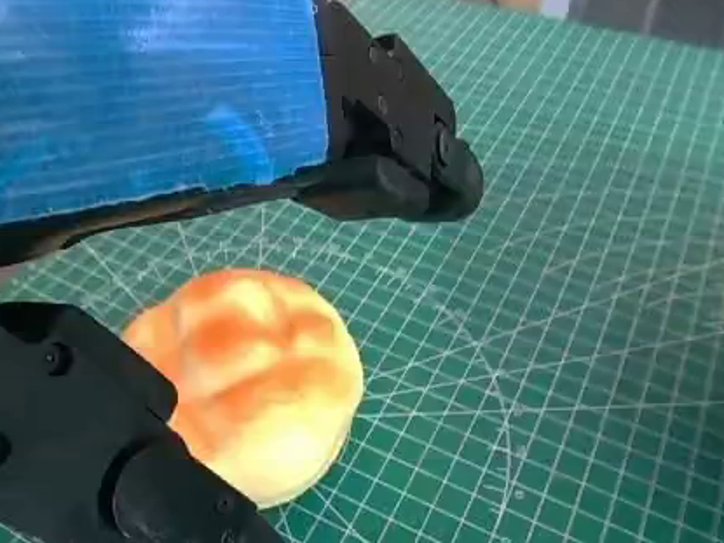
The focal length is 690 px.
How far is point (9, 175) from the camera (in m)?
0.06
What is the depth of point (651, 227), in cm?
28.9
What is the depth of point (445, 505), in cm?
20.7
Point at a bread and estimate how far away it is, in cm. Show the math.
Position in the image: (259, 357)
Edges: (194, 280), (323, 473)
Size in the image = √((323 − 194)² + (473 − 280)²) = 232 px
Physical size ≈ 7.0 cm
Depth = focal length × physical size ÷ size in the image = 690 × 7.0 ÷ 232 = 20.8 cm
